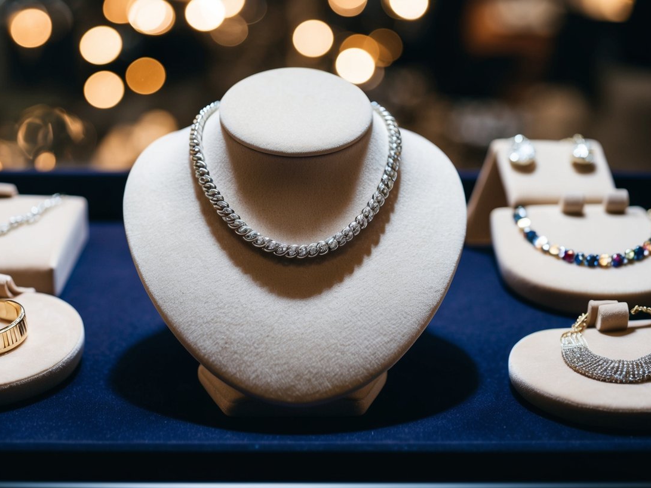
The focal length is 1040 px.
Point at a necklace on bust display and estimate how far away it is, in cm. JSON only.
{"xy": [278, 245], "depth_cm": 58.5}
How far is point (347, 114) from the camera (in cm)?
60.1
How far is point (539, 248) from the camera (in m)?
0.728
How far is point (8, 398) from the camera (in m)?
0.586
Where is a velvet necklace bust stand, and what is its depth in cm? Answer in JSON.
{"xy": [295, 198], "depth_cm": 59.7}
